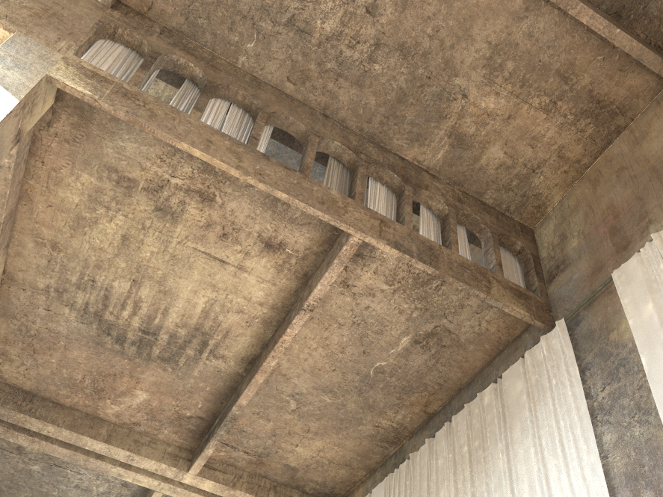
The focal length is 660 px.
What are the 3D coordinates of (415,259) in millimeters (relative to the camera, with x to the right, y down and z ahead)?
(1232, 169, 9639)

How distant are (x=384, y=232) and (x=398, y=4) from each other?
3413 millimetres

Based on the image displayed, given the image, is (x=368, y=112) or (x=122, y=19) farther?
(x=368, y=112)

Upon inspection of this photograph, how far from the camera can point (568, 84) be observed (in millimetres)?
10815

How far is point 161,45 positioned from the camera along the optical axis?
34.0ft

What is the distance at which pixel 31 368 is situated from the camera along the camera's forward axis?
500 inches

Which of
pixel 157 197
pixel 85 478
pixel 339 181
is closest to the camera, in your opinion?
pixel 157 197

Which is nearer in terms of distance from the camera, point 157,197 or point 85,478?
point 157,197

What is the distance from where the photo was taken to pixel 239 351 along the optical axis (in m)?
11.9

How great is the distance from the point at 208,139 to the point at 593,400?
20.7ft

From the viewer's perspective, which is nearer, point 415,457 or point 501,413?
point 501,413

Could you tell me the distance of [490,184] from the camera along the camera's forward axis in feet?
39.3

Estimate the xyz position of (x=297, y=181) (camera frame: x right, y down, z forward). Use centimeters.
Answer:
(-49, -94, 956)

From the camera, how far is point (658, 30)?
1024cm

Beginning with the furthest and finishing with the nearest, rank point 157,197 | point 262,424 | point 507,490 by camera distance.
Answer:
1. point 262,424
2. point 157,197
3. point 507,490

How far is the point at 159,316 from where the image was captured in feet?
37.9

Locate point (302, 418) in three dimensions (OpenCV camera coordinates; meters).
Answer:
(-0.59, 3.42, 12.92)

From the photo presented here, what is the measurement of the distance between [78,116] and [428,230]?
5597mm

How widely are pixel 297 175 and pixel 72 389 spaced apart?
22.7 feet

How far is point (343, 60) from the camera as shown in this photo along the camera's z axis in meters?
10.9

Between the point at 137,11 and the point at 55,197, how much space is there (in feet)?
10.3

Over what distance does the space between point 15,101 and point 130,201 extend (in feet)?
8.53

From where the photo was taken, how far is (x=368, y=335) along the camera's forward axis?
1139 centimetres
